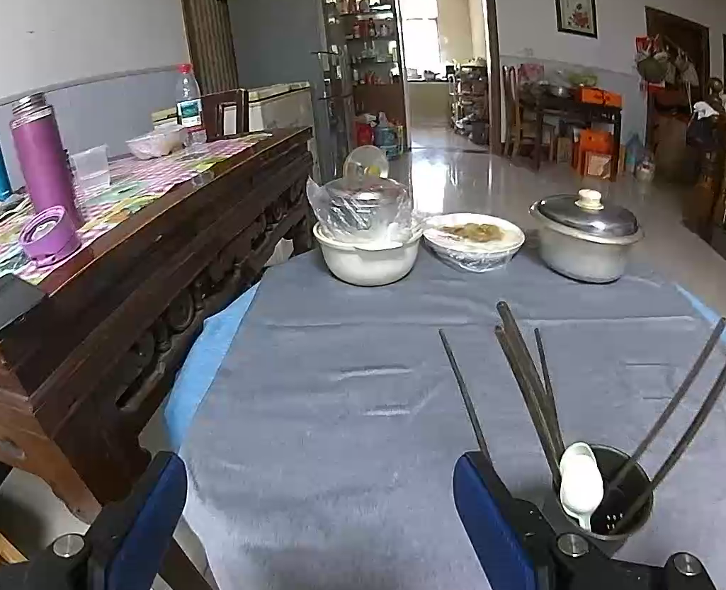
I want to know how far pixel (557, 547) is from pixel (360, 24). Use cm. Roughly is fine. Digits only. 512
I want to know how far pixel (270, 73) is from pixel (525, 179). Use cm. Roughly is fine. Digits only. 229
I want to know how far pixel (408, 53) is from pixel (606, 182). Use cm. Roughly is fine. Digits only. 263
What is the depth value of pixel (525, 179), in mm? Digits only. 3601
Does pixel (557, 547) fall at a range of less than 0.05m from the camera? No.
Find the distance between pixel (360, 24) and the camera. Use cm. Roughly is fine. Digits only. 417
